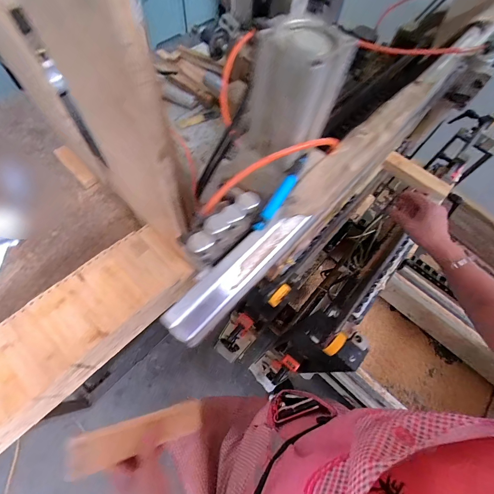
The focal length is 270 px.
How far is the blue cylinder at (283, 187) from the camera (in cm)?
29.9
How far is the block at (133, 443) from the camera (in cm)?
37.3
